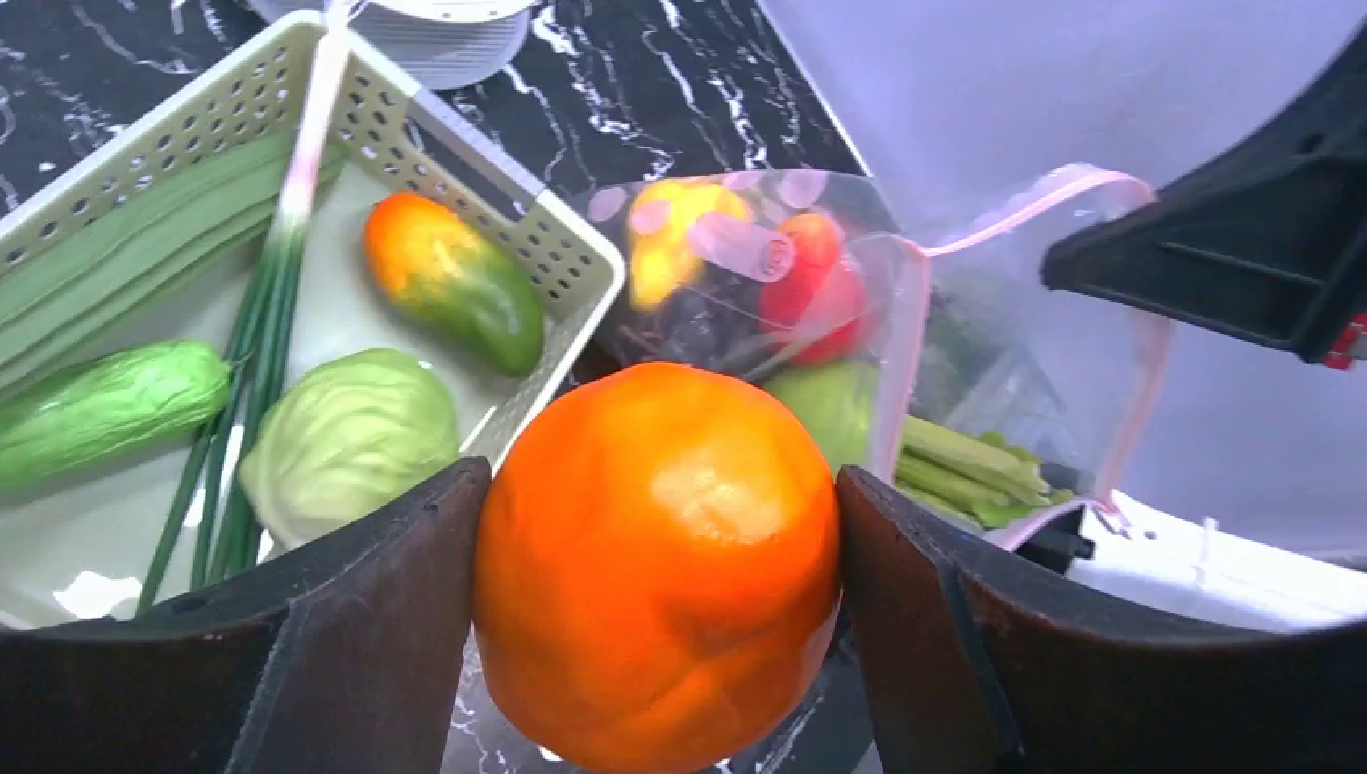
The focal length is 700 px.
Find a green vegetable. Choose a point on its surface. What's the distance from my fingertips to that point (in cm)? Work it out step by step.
Where the fingertips would meet: at (659, 477), depth ~ 14.9 cm
Green vegetable: at (144, 394), depth ~ 24.9 cm
Ahead = object depth - fingertip depth = 24.9 - 14.9 = 10.0 cm
Right of the fingertips ~ -18.8 cm
Down from the fingertips ~ -1.8 cm
Straight-line distance = sqrt(ahead**2 + right**2 + down**2) = sqrt(10.0**2 + (-18.8)**2 + (-1.8)**2) = 21.4 cm
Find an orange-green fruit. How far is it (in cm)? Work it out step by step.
Position in the image: (448, 278)
Edges: (368, 223), (542, 339)
Apparent span = sqrt((542 - 368)**2 + (339 - 223)**2) = 209 px
True span ~ 8.8 cm
Distance from the camera = focal length * true span / apparent span = 700 * 8.8 / 209 = 29.5 cm
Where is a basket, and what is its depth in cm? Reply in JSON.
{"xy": [83, 523], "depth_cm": 26.9}
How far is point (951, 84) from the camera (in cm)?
48.6
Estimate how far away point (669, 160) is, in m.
0.396
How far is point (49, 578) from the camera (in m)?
0.264
